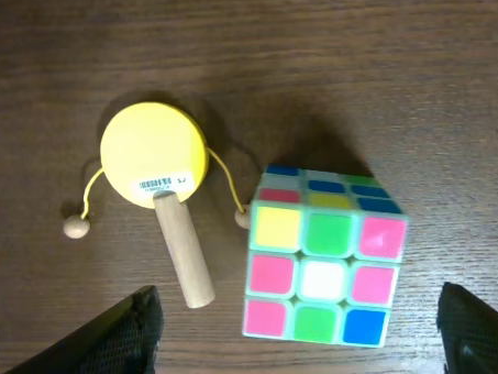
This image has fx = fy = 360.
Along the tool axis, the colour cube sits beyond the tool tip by 3.6 cm.
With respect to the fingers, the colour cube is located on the right.
